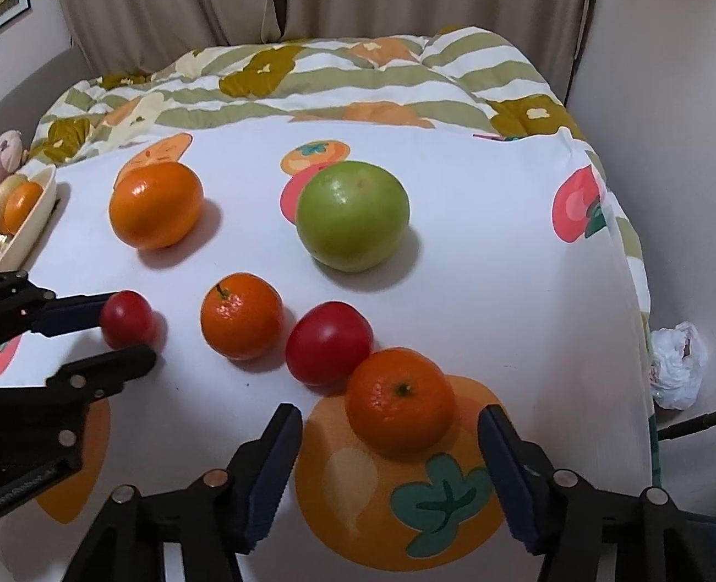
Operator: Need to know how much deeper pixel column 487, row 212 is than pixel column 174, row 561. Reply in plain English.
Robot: Taking pixel column 174, row 561 as the reference, pixel column 487, row 212 is farther away by 0.092 m.
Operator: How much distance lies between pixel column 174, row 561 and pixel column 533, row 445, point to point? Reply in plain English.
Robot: The distance from pixel column 174, row 561 to pixel column 533, row 445 is 0.149 m.
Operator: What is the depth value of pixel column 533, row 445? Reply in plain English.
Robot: The distance between the camera and pixel column 533, row 445 comes out to 0.077 m.
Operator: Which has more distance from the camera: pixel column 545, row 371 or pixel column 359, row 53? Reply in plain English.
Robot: Of pixel column 359, row 53 and pixel column 545, row 371, the more distant from the viewpoint is pixel column 359, row 53.
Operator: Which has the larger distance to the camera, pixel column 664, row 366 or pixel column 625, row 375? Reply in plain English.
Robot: Between pixel column 625, row 375 and pixel column 664, row 366, the one that lies farther from the camera is pixel column 664, row 366.
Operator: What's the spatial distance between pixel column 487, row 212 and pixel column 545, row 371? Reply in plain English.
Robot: The estimated distance from pixel column 545, row 371 to pixel column 487, row 212 is 0.101 m.
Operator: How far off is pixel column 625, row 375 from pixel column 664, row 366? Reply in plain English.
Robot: Taking depth into account, pixel column 664, row 366 and pixel column 625, row 375 are 0.522 m apart.
